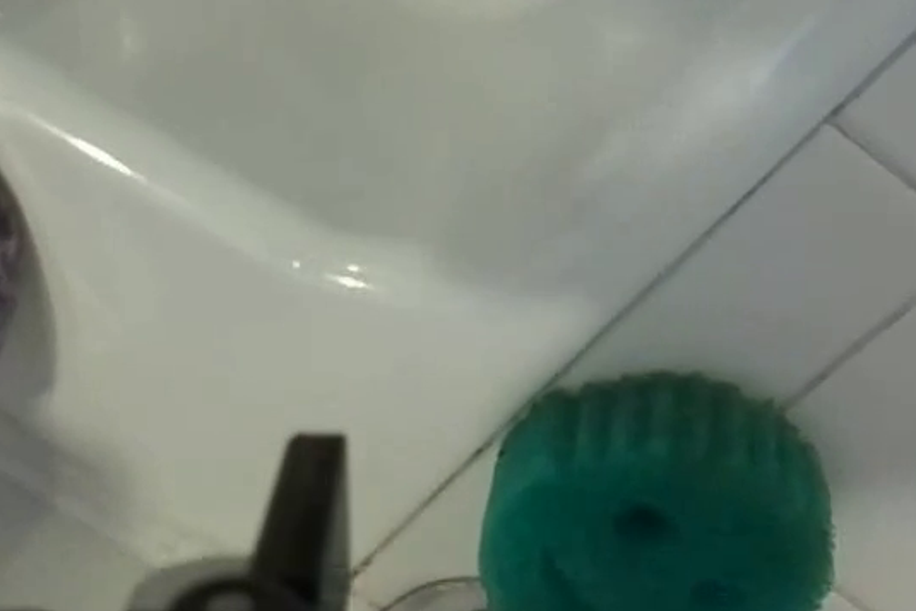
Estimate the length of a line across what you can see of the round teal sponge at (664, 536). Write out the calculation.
Real size ≈ 9.4 cm
Endpoints: (481, 536), (831, 536)
Size in the image = 831 - 481 = 350 px
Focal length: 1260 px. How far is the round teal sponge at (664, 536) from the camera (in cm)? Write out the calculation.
Depth = focal length · real size / size in the image = 1260 · 9.4 / 350 = 33.8 cm
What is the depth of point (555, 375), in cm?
36.5
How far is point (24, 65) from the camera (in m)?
0.349
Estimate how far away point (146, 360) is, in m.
0.387
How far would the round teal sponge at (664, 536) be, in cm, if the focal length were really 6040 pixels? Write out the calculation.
Depth = focal length · real size / size in the image = 6040 · 9.4 / 350 = 162.2 cm
